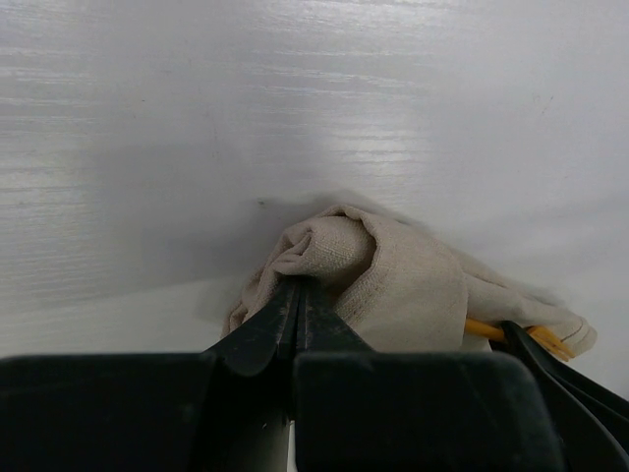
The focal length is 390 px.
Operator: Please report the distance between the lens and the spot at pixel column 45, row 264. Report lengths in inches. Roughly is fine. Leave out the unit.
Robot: 5
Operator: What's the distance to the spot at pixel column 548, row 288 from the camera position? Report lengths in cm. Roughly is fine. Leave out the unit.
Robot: 25
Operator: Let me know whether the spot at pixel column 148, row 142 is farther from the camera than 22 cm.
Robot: no
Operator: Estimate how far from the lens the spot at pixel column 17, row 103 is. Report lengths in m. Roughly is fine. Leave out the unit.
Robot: 0.10
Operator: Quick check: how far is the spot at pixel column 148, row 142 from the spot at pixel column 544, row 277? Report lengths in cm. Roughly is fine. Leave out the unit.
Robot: 24
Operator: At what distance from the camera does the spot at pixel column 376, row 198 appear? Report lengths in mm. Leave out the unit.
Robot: 155
